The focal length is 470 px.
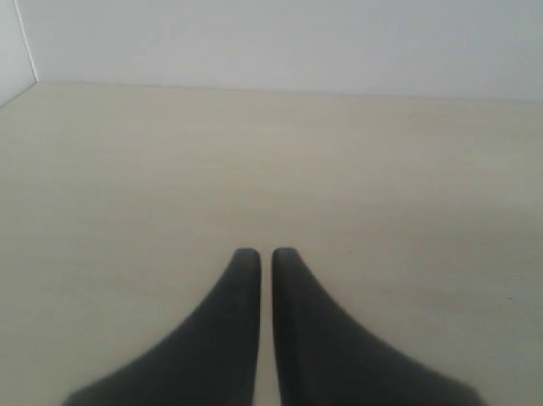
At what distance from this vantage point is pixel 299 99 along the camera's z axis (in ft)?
2.170

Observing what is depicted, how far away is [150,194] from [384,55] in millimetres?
356

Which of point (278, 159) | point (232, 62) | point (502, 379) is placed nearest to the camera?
point (502, 379)

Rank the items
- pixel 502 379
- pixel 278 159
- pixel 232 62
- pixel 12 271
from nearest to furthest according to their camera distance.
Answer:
1. pixel 502 379
2. pixel 12 271
3. pixel 278 159
4. pixel 232 62

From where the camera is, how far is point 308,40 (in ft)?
2.049

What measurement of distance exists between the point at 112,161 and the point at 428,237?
34.0 centimetres

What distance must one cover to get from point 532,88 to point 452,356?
0.438m

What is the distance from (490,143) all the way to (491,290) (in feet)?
0.792

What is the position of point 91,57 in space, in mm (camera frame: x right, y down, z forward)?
(-262, -212, 683)

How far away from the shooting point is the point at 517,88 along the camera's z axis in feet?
2.025

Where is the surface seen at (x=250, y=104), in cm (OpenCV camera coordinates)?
(-2.9, -13.7, 65.3)

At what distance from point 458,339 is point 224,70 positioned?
48.6 centimetres

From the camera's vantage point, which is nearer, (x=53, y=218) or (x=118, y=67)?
(x=53, y=218)

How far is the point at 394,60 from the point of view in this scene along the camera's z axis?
0.618m

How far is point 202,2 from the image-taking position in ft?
2.005

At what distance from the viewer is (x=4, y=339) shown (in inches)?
13.16

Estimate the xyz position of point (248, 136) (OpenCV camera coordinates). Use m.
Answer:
(-0.028, -0.081, 0.574)

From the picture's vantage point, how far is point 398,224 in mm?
434

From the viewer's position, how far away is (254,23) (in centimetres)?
61.9

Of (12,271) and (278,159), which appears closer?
(12,271)

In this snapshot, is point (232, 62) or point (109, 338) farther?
point (232, 62)

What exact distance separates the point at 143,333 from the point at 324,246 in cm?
16.2

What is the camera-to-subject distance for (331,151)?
0.541 metres
